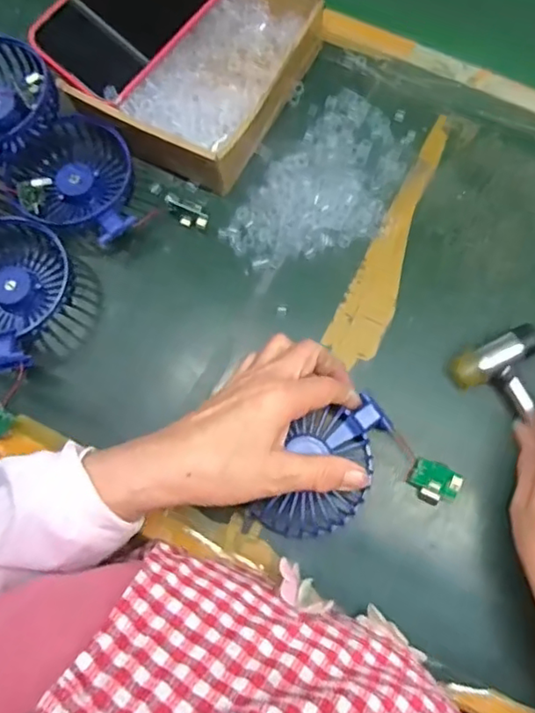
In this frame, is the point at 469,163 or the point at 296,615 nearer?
the point at 296,615

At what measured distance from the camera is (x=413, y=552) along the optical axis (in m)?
0.389

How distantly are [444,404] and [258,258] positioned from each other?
0.170 meters

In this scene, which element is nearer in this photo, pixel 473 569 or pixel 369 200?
pixel 473 569

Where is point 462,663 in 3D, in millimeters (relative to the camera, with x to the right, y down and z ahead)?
(121, 186, 375)

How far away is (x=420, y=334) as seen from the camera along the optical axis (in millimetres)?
419

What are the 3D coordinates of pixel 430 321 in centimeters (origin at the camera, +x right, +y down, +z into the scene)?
(11.9, -2.7, 42.1)

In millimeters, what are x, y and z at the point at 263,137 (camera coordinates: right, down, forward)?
(-2, -176, 457)

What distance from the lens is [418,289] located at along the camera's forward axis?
1.402 ft

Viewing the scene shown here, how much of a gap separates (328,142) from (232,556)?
310mm

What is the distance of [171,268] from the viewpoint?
442mm

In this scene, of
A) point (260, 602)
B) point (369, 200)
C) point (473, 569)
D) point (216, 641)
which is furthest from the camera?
point (369, 200)

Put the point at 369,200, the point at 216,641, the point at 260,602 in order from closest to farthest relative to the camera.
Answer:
1. the point at 216,641
2. the point at 260,602
3. the point at 369,200

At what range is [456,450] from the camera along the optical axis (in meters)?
0.398

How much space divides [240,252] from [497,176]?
0.209 m

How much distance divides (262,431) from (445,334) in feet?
0.542

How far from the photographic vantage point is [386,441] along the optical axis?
1.312ft

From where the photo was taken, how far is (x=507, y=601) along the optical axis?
379mm

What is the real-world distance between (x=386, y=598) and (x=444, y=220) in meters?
0.268

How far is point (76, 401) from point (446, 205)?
311mm

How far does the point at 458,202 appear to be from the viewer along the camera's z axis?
439 mm

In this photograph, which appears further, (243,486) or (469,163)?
(469,163)

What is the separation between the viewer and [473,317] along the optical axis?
0.419m
